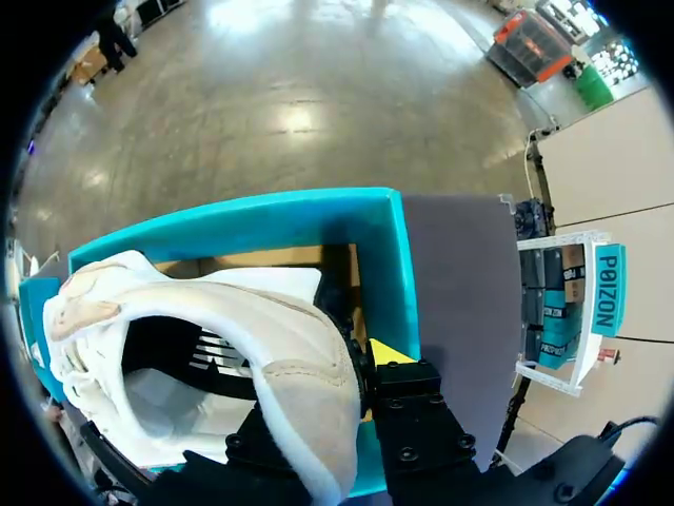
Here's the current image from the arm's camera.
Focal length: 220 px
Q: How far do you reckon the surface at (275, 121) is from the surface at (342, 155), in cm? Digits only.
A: 46.1
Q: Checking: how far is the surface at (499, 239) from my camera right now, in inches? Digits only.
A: 13.2
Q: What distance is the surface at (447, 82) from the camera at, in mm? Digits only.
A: 1310
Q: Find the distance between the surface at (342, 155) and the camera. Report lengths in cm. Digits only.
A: 110.8
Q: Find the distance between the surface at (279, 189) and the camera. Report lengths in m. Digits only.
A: 1.040
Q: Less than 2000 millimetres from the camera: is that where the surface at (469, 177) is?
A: Yes
